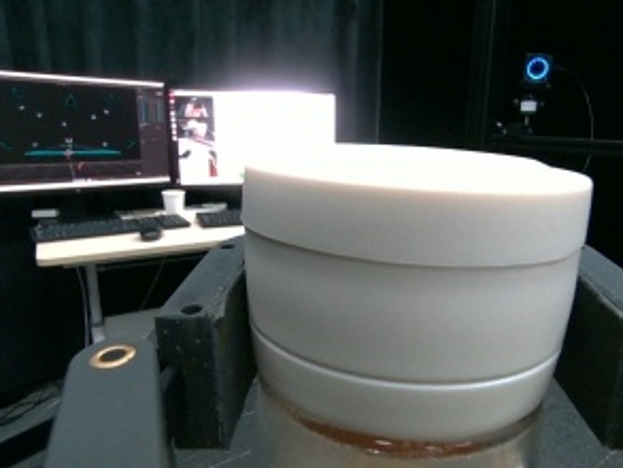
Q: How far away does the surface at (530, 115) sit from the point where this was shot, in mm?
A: 1249 mm.
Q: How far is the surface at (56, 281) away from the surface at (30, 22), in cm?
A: Estimated: 99 cm.
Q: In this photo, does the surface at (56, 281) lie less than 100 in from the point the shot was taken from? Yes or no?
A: yes
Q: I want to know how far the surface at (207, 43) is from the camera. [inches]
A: 82 in from the camera.
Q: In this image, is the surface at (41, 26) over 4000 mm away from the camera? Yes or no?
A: no
